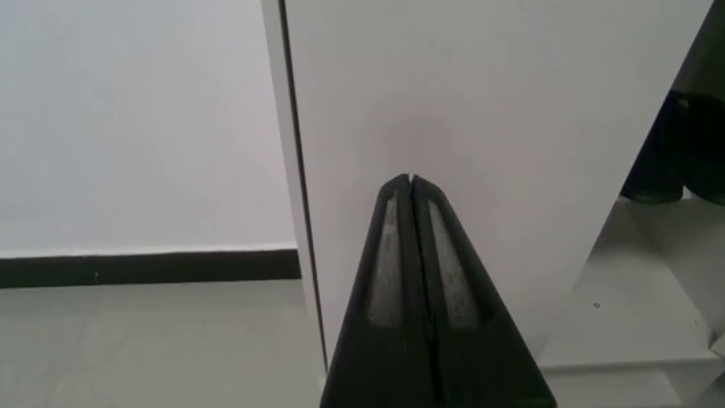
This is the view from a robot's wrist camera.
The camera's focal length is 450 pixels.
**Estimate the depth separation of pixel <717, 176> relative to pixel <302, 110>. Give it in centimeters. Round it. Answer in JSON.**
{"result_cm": 17}

